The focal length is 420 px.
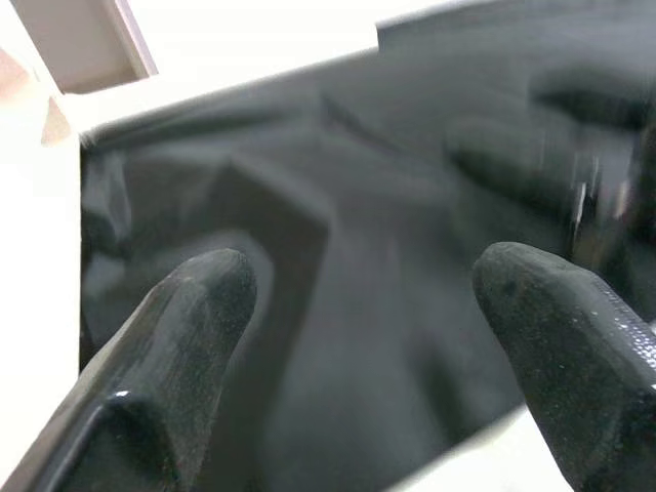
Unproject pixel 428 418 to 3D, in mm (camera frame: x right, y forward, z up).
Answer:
(34, 148, -62)

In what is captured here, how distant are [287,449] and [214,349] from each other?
0.09 metres

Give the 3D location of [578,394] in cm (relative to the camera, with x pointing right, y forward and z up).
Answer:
(3.9, 6.6, -2.4)

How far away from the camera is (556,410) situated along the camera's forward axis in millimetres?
71

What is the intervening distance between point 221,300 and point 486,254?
60mm

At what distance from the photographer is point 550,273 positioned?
0.248ft

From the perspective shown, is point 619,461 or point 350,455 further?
point 350,455

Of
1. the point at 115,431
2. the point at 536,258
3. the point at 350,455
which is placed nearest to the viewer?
the point at 115,431

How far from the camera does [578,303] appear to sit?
0.221ft

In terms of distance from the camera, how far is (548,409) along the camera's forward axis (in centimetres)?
7.3

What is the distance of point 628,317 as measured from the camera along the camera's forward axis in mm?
64

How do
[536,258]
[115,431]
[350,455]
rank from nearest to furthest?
[115,431] < [536,258] < [350,455]

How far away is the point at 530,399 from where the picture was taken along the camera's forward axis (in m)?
0.08

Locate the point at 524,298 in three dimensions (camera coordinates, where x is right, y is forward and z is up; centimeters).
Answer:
(3.7, 8.1, -1.1)

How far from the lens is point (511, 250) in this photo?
0.09 metres

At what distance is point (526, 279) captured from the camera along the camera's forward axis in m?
0.08

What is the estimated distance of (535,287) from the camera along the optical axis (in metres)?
0.08

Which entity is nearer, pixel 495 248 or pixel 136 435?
pixel 136 435

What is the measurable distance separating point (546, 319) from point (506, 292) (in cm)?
1.5

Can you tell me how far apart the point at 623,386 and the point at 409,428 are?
10.2cm

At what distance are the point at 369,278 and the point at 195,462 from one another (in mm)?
143

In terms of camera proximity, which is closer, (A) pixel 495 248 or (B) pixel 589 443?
(B) pixel 589 443
